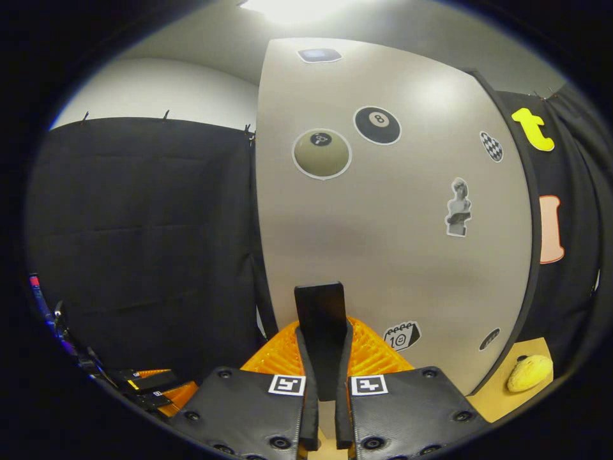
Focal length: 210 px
Pixel 335,128: more than 0.3 metres from the lens or not? Answer yes or no.

no

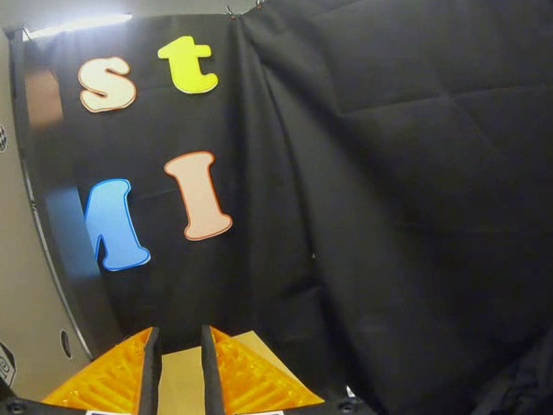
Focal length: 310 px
Pixel 187,396: more than 0.4 metres from the lens or not? Answer yes or no.

yes

